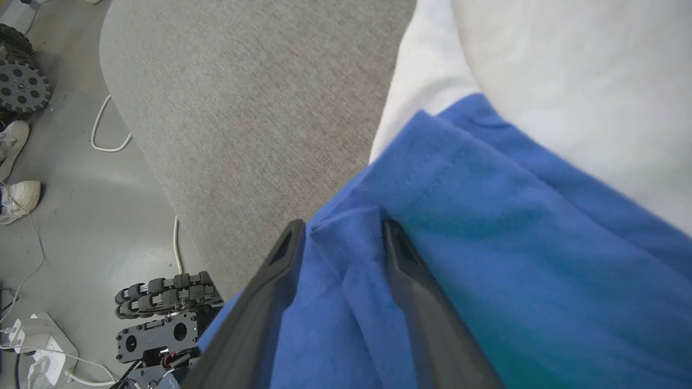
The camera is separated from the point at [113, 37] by 243mm.
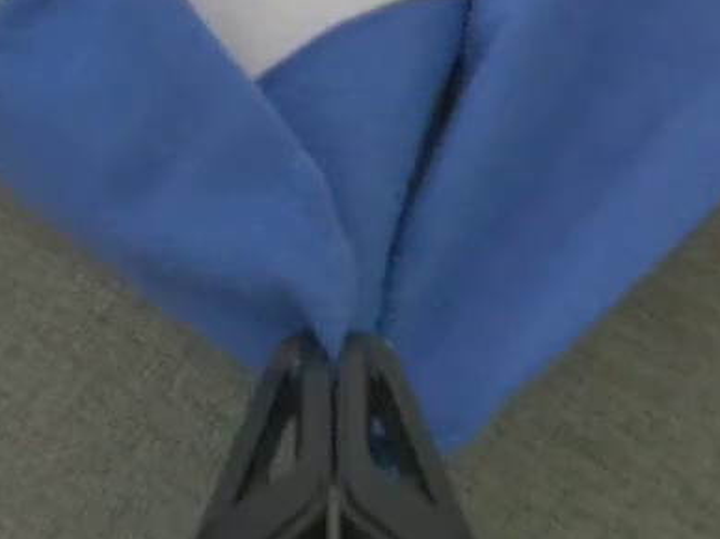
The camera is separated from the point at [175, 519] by 132mm.
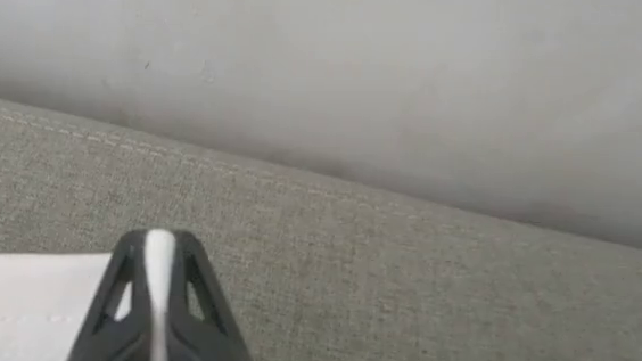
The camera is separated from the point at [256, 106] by 301mm.
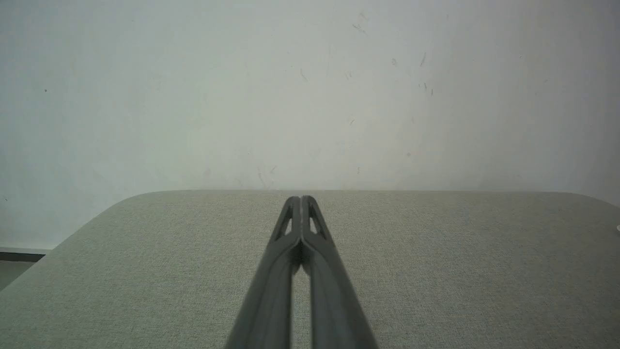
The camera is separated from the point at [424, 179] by 639mm.
